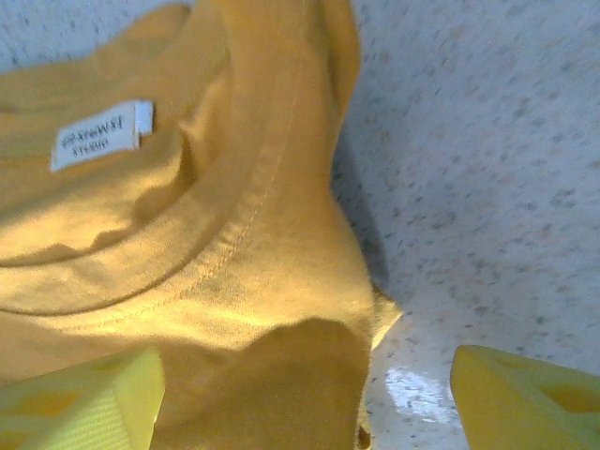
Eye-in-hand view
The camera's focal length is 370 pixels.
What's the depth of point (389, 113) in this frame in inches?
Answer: 5.2 inches
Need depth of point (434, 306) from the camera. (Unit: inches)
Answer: 5.2 inches
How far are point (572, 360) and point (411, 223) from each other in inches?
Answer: 2.6 inches
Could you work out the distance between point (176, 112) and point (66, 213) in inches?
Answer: 1.9 inches
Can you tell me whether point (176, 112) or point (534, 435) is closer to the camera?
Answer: point (534, 435)
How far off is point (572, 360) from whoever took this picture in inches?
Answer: 4.6 inches
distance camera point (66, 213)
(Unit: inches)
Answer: 4.5 inches
